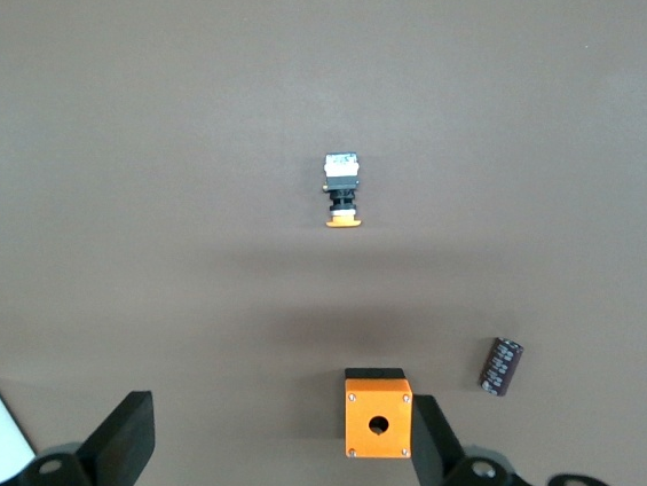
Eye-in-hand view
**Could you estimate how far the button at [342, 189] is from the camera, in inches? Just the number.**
19.0

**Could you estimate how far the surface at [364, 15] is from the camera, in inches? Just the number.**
19.0

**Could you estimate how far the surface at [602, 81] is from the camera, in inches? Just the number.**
19.2

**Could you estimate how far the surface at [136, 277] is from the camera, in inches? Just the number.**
20.9

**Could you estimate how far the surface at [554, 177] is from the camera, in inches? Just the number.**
19.8

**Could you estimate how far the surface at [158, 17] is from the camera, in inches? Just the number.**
19.2

